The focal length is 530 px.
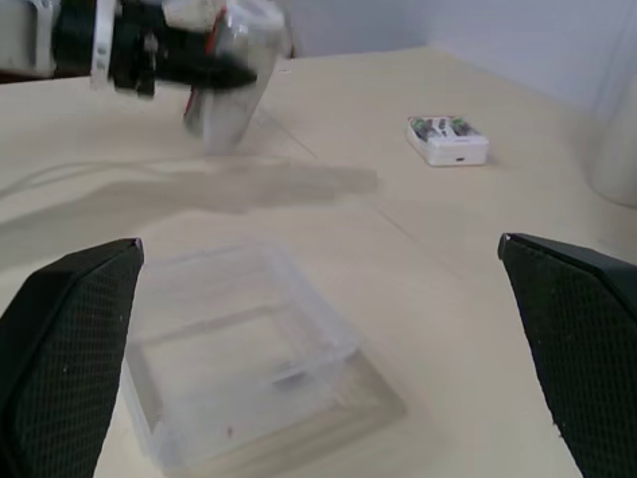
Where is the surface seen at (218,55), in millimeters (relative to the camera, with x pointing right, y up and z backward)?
(-70, 130, -368)

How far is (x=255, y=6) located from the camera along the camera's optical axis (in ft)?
1.204

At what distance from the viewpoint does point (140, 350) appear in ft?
0.980

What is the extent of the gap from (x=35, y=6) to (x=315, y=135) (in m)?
0.315

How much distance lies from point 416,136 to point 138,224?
29.7 centimetres

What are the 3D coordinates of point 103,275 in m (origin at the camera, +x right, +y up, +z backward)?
(-0.033, -0.005, -0.079)

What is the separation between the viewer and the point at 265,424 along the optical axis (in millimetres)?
266

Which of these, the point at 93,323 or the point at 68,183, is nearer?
the point at 93,323

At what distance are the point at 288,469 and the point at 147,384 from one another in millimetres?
87

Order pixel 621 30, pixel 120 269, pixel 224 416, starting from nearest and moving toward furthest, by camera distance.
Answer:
pixel 120 269
pixel 224 416
pixel 621 30

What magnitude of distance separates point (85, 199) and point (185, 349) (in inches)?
7.62

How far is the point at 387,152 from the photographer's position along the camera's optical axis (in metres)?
0.552

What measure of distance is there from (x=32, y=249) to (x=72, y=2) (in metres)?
0.173

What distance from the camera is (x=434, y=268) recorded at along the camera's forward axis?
15.33 inches

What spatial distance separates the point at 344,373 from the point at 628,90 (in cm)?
38.0

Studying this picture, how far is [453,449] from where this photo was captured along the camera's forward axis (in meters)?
0.270

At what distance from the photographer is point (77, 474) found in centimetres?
7.0

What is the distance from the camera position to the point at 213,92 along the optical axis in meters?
0.388

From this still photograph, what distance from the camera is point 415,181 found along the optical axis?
19.85 inches

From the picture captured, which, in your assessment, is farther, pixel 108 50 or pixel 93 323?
pixel 108 50

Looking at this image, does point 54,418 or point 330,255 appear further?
point 330,255

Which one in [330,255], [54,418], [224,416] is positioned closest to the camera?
[54,418]

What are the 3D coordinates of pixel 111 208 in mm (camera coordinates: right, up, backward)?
(-167, 26, -419)
